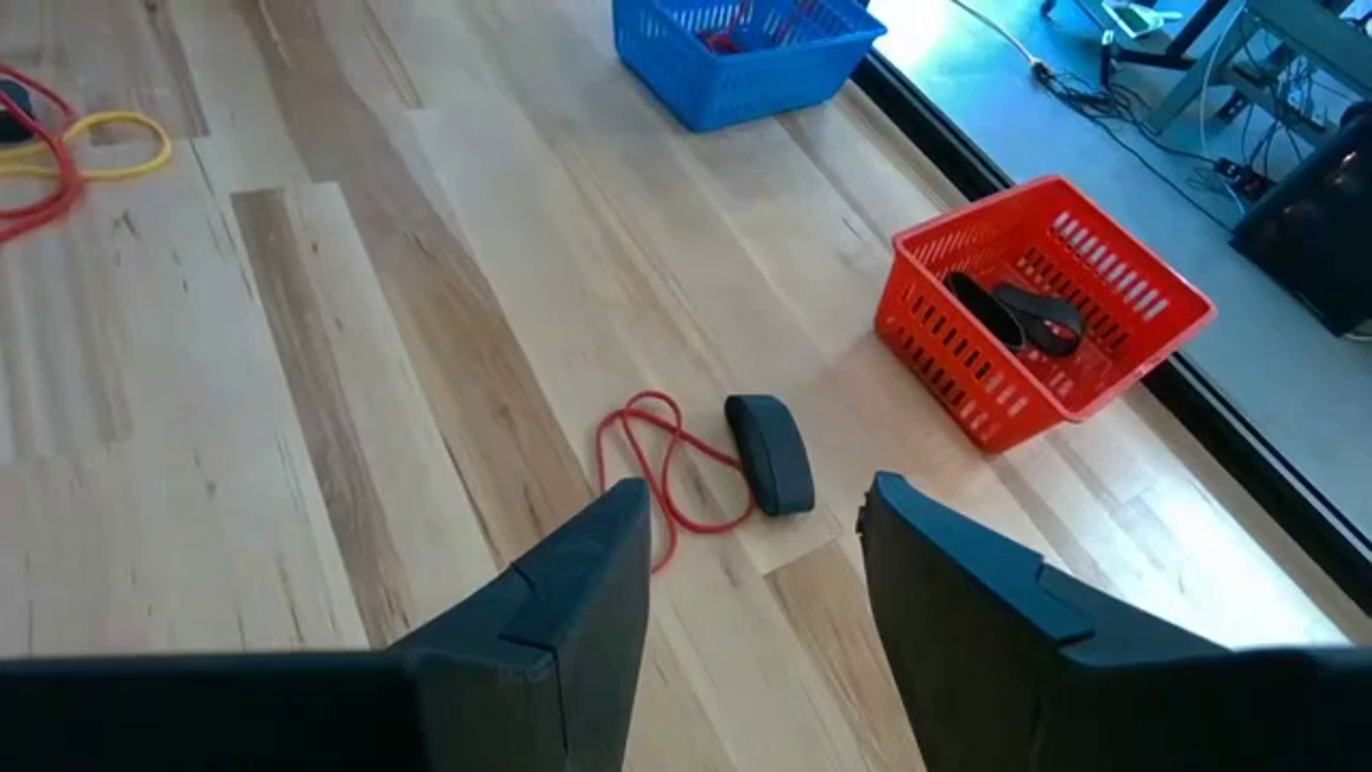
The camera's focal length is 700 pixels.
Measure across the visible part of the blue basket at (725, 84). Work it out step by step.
Physical size: about 14.6 cm
Edge pixels: (629, 65), (856, 65)
Size in the image = 856 - 629 = 227 px
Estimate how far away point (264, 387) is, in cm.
25.5
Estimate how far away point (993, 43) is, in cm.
277.5
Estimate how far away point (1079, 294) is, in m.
0.397
